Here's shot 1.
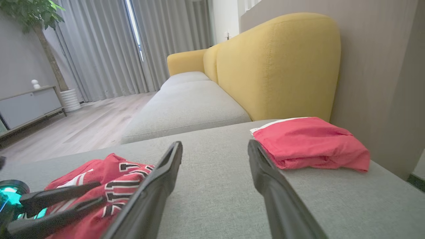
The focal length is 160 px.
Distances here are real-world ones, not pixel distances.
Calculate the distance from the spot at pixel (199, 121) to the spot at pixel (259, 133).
Around 33cm.
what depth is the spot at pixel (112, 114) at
Around 224cm.
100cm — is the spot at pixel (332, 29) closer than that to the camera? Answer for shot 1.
Yes.
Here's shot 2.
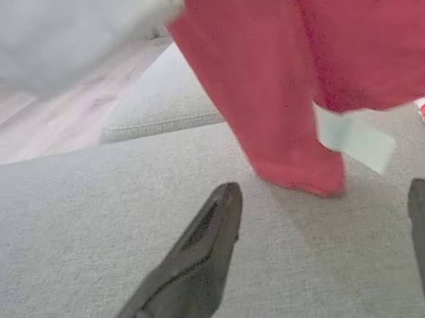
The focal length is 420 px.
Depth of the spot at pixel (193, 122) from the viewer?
Around 70cm.
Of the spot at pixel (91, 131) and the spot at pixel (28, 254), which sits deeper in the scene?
The spot at pixel (91, 131).
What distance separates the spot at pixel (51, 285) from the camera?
Around 30cm.
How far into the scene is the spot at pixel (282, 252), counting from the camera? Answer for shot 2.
Around 27cm.
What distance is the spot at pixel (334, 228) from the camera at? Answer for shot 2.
Around 27cm.
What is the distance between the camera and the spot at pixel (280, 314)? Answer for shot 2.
Around 23cm.
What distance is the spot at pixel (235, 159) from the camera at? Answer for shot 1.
Around 33cm.
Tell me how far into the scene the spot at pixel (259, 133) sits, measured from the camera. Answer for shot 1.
Around 38cm.
